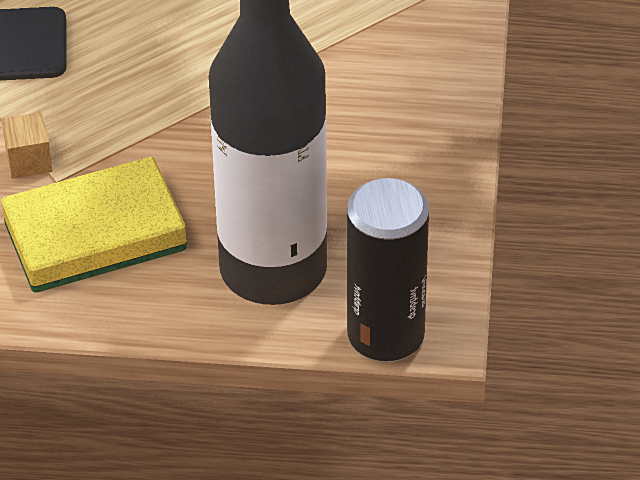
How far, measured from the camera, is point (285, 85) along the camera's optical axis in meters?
1.66

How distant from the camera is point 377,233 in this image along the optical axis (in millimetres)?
1667

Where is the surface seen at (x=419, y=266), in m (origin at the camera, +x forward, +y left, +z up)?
(1.702, -0.065, -0.017)

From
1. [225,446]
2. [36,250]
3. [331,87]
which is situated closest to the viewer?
[36,250]

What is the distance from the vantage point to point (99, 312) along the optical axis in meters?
1.80

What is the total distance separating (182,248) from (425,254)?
0.687ft

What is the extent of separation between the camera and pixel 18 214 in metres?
1.82

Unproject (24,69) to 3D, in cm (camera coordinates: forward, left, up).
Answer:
(194.2, 22.1, 12.7)

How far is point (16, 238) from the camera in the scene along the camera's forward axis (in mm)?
1811

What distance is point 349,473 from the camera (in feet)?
9.34

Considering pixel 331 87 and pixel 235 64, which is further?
pixel 331 87

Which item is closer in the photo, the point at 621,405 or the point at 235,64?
the point at 235,64

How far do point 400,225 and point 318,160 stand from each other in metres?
0.09

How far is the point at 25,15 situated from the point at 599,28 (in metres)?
1.45

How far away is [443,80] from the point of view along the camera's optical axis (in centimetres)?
194.6

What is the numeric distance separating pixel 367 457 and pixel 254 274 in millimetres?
1107

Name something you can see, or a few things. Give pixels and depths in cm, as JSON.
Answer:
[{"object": "block", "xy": [27, 145], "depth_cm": 185.8}, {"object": "sponge", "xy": [93, 224], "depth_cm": 181.7}]

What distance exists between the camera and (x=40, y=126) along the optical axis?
187.0 centimetres
